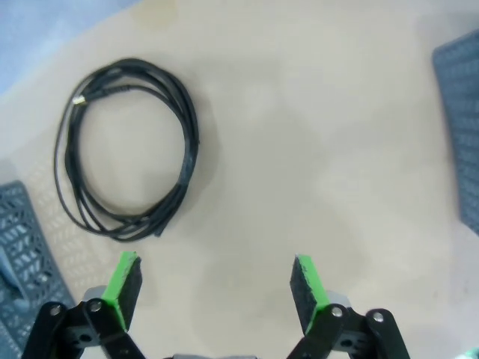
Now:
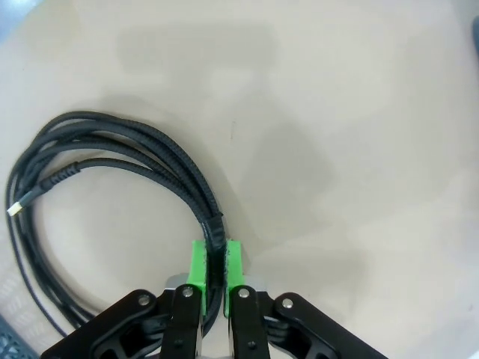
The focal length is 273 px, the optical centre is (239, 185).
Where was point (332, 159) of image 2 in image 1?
[315, 123]
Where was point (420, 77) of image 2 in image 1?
[381, 82]
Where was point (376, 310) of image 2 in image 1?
[342, 255]
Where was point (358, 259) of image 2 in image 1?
[329, 200]
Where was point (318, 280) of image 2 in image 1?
[298, 210]
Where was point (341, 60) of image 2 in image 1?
[328, 65]
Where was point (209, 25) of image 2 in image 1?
[256, 35]
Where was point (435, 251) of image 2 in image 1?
[392, 215]
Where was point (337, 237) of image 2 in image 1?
[315, 178]
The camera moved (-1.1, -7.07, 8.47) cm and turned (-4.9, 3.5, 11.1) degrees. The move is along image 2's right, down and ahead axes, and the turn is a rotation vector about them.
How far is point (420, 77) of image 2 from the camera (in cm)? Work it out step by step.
Match in image 1: (381, 82)
Lens distortion: too large to triangulate
Estimated depth ≈ 12.6 cm
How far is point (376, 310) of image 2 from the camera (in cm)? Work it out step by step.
Match in image 1: (342, 255)
Lens distortion: too large to triangulate
Estimated depth ≈ 18.3 cm
